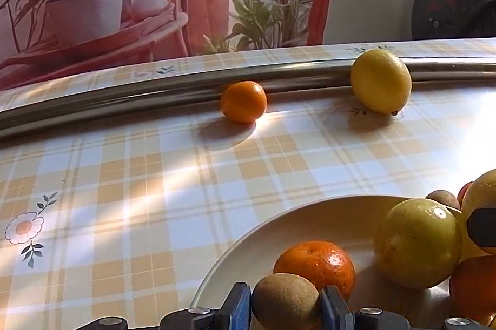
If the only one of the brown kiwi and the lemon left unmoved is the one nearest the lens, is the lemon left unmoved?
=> no
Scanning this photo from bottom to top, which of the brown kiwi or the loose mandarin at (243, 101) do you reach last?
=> the loose mandarin
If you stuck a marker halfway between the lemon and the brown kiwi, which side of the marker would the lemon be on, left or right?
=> right
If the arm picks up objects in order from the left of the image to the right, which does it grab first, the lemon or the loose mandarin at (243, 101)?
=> the loose mandarin
